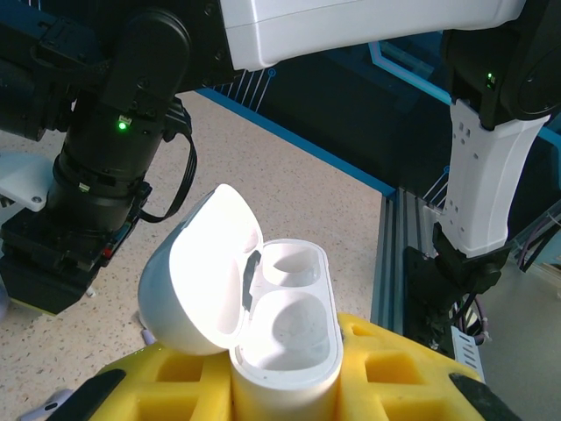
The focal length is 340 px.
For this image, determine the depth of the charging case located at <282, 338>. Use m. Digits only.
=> 0.068
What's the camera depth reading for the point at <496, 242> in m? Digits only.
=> 0.395
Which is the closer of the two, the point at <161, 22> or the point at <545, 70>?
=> point at <161, 22>
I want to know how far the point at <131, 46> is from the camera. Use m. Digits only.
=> 0.166
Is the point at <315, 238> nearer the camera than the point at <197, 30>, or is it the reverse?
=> point at <197, 30>
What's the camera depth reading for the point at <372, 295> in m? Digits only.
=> 0.481
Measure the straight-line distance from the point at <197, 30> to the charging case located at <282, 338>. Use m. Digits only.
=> 0.165
